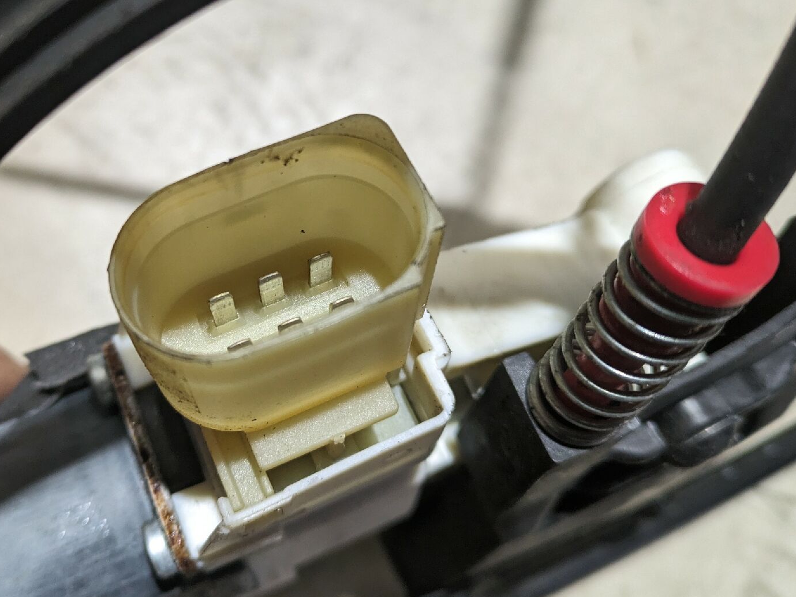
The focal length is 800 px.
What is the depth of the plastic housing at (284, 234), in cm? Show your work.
Endpoints: (132, 343), (438, 213)
Physical span: about 3.7 cm
Apparent span = sqrt((438 - 132)^2 + (343 - 213)^2) = 332 px
Distance from the camera = focal length * physical span / apparent span = 800 * 3.7 / 332 = 8.9 cm
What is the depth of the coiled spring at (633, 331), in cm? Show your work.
Endpoints: (670, 292), (559, 443)
Physical span: about 2.2 cm
Apparent span = sqrt((670 - 559)^2 + (443 - 292)^2) = 187 px
Distance from the camera = focal length * physical span / apparent span = 800 * 2.2 / 187 = 9.4 cm
